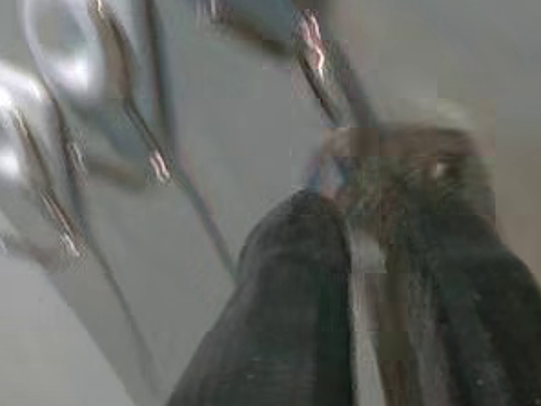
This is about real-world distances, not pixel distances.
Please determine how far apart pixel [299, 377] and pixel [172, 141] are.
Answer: My estimate is 11.5 cm.
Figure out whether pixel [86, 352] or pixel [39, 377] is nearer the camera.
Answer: pixel [86, 352]
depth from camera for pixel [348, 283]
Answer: About 7.6 cm from the camera.
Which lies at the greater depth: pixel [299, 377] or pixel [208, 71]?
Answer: It's pixel [208, 71].
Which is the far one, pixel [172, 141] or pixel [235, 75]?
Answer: Pixel [172, 141], it's more distant.
